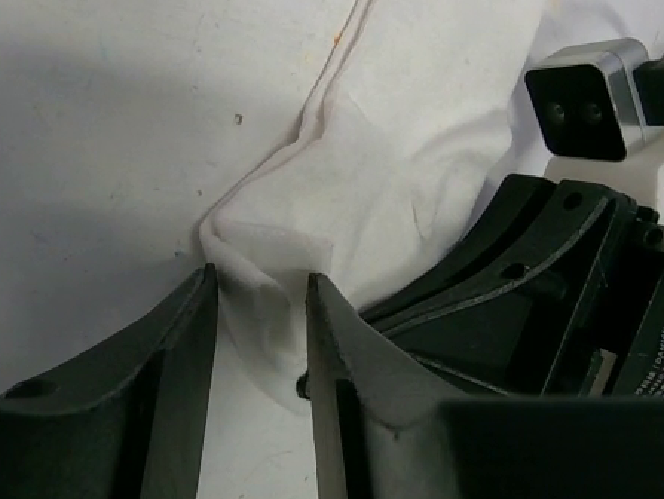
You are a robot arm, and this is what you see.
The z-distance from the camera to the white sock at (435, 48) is 21.1cm.
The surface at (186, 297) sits 11.7cm from the camera.
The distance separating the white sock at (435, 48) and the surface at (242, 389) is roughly 13.8cm.
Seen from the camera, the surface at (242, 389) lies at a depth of 18.8cm.
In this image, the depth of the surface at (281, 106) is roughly 16.7cm.
